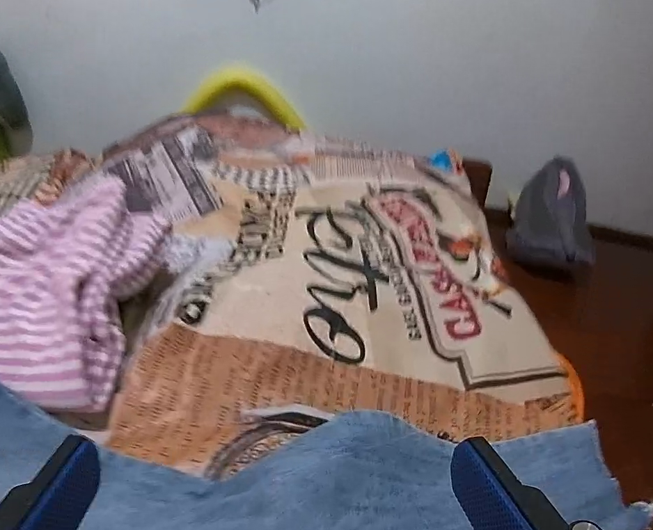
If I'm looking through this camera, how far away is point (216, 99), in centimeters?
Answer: 142.4 centimeters
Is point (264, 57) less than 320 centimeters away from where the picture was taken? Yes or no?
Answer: yes
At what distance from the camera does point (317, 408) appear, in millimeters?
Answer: 325 millimeters
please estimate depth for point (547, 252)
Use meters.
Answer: 1.369 meters
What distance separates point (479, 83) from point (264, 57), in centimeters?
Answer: 76.1 centimeters
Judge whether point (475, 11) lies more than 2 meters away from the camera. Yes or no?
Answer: no
